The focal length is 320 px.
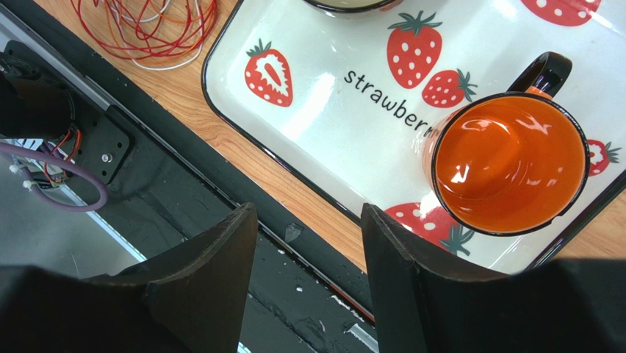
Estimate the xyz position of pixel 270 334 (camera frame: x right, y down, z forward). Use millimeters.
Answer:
(-42, 173, 341)

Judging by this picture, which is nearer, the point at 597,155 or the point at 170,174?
the point at 597,155

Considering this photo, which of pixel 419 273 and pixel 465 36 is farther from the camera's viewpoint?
pixel 465 36

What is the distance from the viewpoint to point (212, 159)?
353mm

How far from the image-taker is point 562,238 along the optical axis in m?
0.26

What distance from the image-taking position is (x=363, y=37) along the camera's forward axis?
0.942 feet

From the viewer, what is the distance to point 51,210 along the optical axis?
39.4 centimetres

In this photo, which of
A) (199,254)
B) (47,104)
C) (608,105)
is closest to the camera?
(199,254)

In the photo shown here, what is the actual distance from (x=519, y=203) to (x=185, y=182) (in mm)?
314

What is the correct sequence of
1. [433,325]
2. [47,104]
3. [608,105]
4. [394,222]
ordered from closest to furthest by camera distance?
[433,325]
[394,222]
[608,105]
[47,104]

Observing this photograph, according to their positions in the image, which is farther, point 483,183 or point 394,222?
point 483,183

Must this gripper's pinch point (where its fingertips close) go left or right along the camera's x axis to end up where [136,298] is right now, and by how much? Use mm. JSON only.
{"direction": "left", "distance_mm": 26}

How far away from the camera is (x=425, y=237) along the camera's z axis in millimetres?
294

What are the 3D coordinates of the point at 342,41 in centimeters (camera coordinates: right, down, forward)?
(3.1, -12.2, 29.2)

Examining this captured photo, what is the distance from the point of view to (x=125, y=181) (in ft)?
1.20

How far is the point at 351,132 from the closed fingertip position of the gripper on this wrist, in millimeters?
165

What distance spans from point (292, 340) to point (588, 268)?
13.77 inches

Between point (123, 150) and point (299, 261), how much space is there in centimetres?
23.2

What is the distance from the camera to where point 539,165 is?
0.22 metres

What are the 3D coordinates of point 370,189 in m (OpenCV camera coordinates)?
(0.058, 0.015, 0.301)

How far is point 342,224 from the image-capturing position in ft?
1.03

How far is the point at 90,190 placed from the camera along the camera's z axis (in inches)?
14.90

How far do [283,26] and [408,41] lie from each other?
118mm

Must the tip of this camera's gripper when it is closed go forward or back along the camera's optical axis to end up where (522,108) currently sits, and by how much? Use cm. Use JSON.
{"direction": "forward", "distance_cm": 5.4}

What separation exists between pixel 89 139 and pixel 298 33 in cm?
26.7

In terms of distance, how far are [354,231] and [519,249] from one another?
0.14 m

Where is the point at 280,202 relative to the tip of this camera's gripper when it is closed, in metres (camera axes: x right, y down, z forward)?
(-0.029, 0.012, 0.178)
